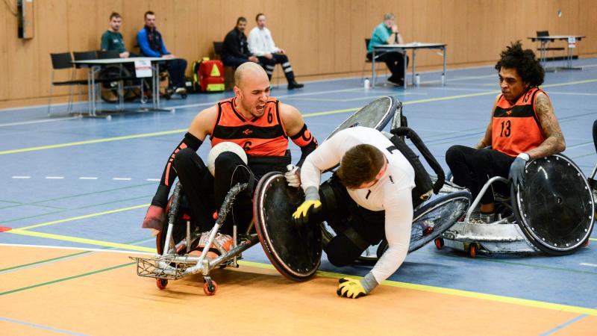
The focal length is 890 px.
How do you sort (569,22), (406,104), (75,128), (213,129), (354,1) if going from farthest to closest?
(569,22) > (354,1) > (406,104) > (75,128) > (213,129)

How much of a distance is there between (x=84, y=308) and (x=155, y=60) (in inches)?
447

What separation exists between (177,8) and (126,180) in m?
11.1

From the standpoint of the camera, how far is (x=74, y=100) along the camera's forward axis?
1759cm

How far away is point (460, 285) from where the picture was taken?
203 inches

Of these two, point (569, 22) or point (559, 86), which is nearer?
point (559, 86)

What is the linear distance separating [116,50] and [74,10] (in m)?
1.25

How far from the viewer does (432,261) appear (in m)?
5.75

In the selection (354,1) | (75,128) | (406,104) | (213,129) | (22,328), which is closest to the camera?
(22,328)

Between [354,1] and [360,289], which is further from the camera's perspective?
[354,1]

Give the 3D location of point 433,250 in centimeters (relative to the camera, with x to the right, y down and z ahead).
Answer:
(93, 56, 608)

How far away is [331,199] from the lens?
5258mm

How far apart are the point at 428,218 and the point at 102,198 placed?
3.58 metres

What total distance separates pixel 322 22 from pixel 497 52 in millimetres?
8607

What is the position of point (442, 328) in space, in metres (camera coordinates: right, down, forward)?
(0.70, 0.78, 4.32)

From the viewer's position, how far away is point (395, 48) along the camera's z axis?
65.8 ft

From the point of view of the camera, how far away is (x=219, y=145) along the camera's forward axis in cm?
527

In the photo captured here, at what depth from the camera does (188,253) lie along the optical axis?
17.0 feet

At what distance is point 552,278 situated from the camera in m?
5.27

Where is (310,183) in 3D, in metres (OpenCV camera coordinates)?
(0.07, 0.09, 5.16)

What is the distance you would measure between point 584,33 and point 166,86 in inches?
802

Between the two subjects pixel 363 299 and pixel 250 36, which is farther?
pixel 250 36

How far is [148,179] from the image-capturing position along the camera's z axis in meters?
8.94
